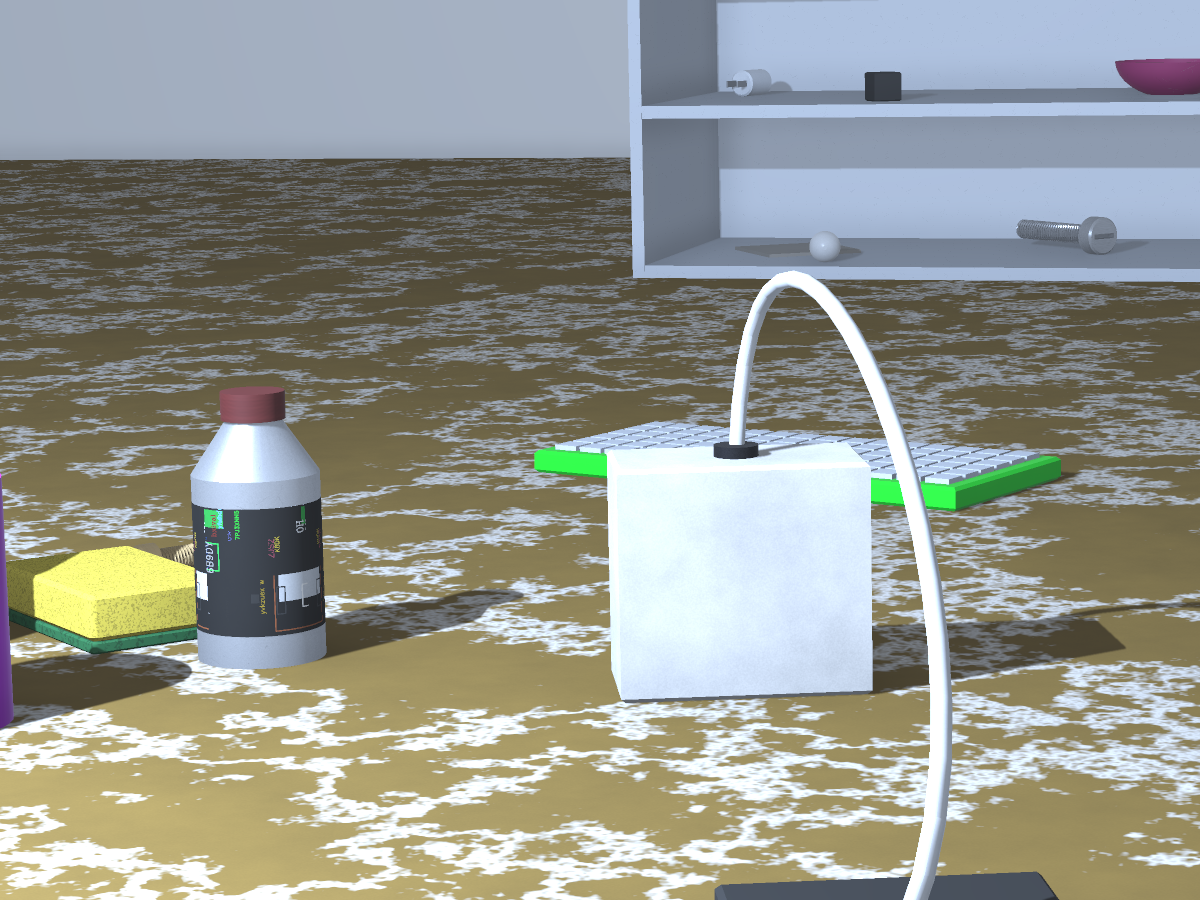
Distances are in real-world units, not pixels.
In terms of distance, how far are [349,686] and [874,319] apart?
1420mm

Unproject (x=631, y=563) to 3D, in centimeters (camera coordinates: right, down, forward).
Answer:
(1.4, 4.9, 134.8)

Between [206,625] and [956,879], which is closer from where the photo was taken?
[956,879]

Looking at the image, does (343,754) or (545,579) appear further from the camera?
(545,579)

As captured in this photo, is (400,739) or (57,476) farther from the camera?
(57,476)

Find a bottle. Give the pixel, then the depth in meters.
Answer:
(257, 539), 1.431 meters

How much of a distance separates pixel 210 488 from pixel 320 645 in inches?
3.59

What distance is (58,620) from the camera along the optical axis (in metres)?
1.506

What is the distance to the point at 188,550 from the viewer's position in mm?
1669

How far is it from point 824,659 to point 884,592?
227mm

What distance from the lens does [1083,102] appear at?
118.64 inches

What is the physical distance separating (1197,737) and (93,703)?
0.476 m

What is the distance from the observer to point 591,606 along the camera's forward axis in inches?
61.57

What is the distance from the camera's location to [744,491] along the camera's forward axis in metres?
1.347

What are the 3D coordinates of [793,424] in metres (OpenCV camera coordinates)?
(0.132, -0.017, 2.154)

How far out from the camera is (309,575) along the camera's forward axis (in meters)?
1.448

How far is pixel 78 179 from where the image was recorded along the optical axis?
4.839m

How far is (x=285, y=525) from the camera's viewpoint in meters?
1.435
